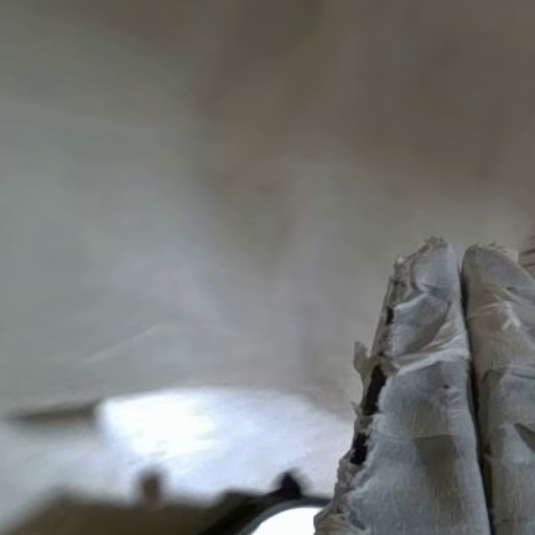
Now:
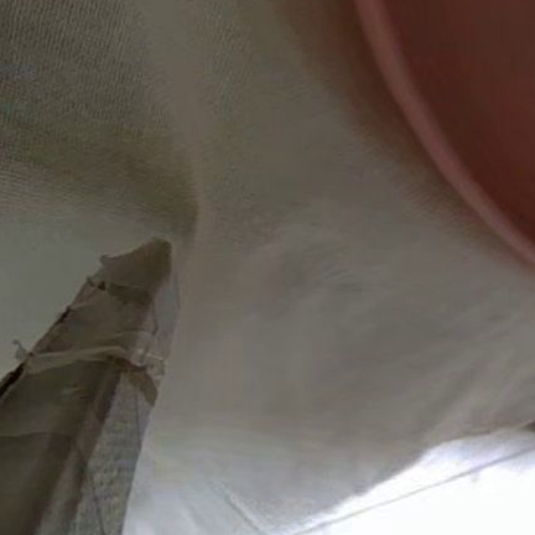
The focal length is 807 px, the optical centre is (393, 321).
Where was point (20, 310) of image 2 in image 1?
[229, 20]
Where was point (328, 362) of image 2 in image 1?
[411, 73]
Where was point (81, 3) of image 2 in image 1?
out of view
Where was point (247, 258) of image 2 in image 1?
out of view
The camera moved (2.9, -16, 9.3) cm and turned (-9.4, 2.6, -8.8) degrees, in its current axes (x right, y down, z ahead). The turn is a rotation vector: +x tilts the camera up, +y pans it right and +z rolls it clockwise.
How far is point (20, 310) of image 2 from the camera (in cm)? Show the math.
In image 1: (229, 20)
Lens distortion: small
Without the rotation = (229, 20) rotated by (9.4, -2.6, 8.8) degrees = (239, -173)
Disparity in y = -173 - 310 = -483 px
Pixels from centre = -173 - 321 = -494 px
Depth = (focal length * move down - pixels from centre * move ahead) / disparity = (807 * (-16) - (-494) * 9.3) / (-483) = (-12912 - (-4594.2)) / (-483) = -8317.8 / (-483) = 17.2 cm
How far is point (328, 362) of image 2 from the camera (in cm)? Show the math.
In image 1: (411, 73)
Lens distortion: small
Without the rotation = (411, 73) rotated by (9.4, -2.6, 8.8) degrees = (425, -77)
Disparity in y = -77 - 362 = -439 px
Pixels from centre = -77 - 321 = -398 px
Depth = (focal length * move down - pixels from centre * move ahead) / disparity = (807 * (-16) - (-398) * 9.3) / (-439) = (-12912 - (-3701.4)) / (-439) = -9210.6 / (-439) = 21.0 cm
